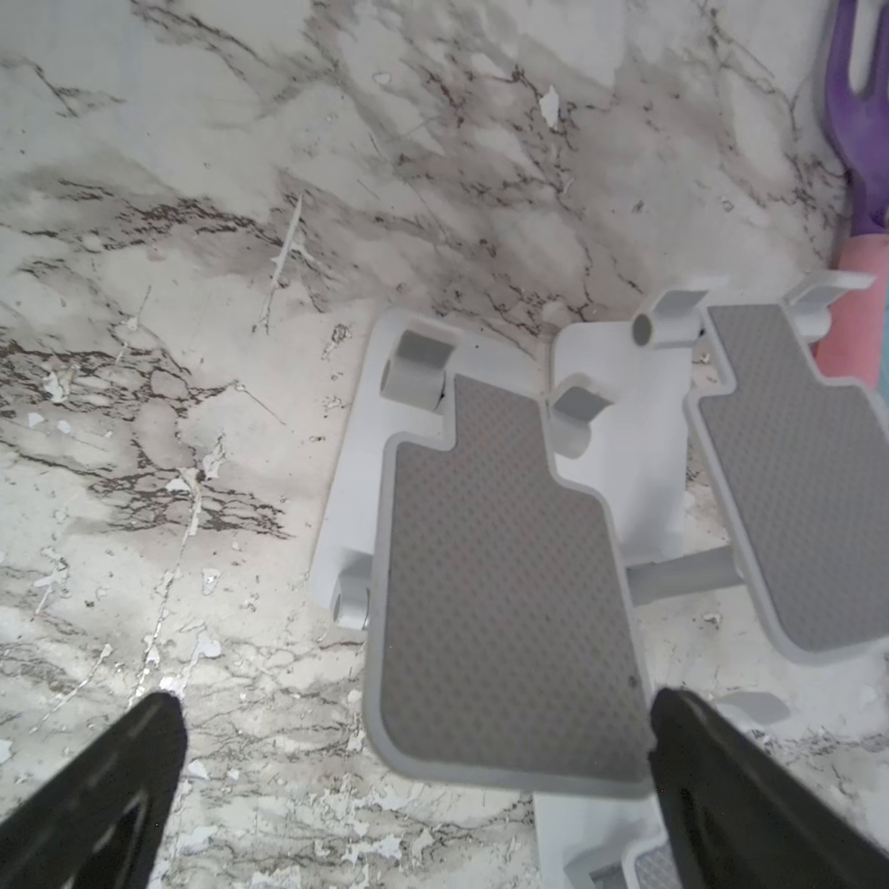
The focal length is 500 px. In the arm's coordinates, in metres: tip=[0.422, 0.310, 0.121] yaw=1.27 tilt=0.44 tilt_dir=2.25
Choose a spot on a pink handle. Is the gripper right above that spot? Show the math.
Pink handle: pixel (849, 350)
Going straight down, the gripper lands at: (409, 726)
Error right in the picture ≈ 0.227 m
Error up in the picture ≈ 0.078 m
Picture right, in the arm's axes = (cos(yaw), sin(yaw)) = (cos(1.27), sin(1.27)) = (0.296, 0.955)
Picture up, in the arm's axes = (-sin(yaw), cos(yaw)) = (-0.955, 0.296)
Move = error right · picture right + error up · picture up = 0.227 · (0.296, 0.955) + 0.078 · (-0.955, 0.296) = (-0.007, 0.240) m
Target = tip + move = (0.422, 0.310) + (-0.007, 0.240) = (0.415, 0.550) m
Distance to move = √((-0.007)² + 0.240²) = 0.240 m
Lined up (within 0.02 m)? 0.240 ≥ 0.02, so no
